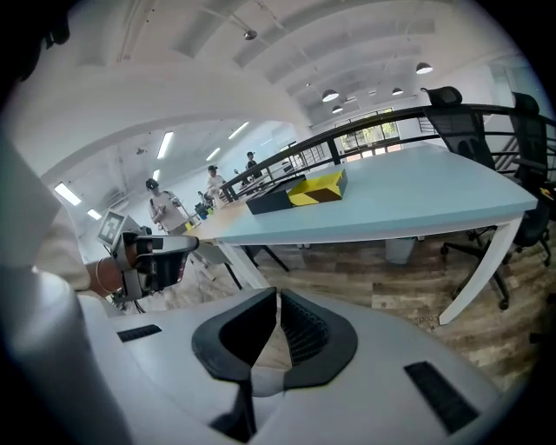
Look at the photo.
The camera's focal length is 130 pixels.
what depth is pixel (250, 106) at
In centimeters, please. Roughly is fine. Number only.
233
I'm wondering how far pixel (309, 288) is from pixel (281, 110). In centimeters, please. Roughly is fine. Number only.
469
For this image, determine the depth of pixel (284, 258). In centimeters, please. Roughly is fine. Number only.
143
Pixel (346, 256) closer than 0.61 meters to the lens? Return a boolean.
False
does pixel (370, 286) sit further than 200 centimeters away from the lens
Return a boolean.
False
